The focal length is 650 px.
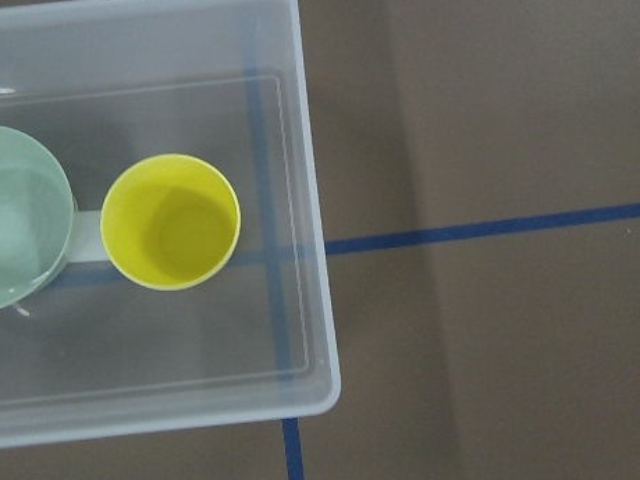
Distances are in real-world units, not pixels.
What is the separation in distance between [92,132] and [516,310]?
31.5 centimetres

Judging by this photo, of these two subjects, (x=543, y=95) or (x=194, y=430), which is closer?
(x=194, y=430)

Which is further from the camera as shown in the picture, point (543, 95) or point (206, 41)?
point (543, 95)

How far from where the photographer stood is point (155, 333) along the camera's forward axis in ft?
1.41

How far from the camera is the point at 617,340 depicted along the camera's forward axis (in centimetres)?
43.5

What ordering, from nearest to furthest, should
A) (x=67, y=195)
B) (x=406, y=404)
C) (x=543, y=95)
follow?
(x=67, y=195), (x=406, y=404), (x=543, y=95)

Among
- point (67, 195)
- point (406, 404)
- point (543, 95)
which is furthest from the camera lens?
point (543, 95)

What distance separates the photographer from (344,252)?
440mm

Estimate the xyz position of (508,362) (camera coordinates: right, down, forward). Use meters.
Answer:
(0.123, 0.080, 0.432)

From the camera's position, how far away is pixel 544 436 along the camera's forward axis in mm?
425

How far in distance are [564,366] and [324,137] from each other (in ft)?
0.72

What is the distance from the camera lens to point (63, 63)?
421 millimetres

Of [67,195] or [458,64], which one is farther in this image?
[458,64]

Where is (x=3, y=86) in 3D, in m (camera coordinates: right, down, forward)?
(-0.220, -0.106, 0.441)

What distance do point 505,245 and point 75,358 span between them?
29.6cm

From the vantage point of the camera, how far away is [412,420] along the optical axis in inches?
16.73

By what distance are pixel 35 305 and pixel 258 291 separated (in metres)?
0.15

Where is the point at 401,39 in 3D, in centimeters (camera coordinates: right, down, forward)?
(5.9, -14.5, 46.2)

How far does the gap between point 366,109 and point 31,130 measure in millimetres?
236

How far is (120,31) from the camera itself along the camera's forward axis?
15.41 inches

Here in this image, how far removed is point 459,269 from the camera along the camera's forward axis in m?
0.44

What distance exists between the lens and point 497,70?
0.46 metres

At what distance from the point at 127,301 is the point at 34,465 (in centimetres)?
11.7
